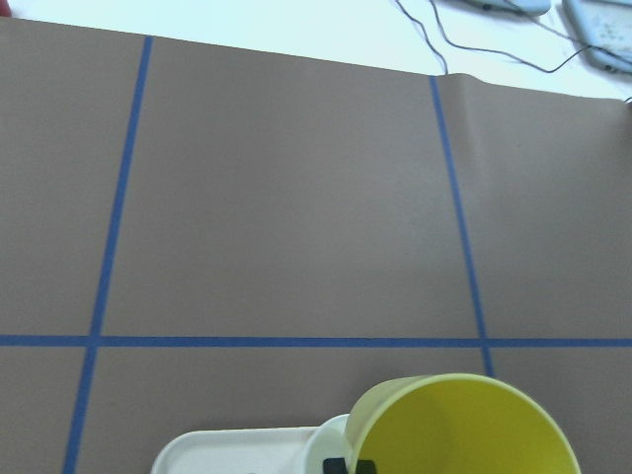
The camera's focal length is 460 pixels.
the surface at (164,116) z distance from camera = 22 inches
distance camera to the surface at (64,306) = 17 inches
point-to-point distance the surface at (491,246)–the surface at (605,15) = 32 inches
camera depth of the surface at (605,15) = 40 inches
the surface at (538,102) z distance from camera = 28 inches
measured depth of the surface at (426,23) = 36 inches
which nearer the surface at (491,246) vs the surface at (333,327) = the surface at (333,327)
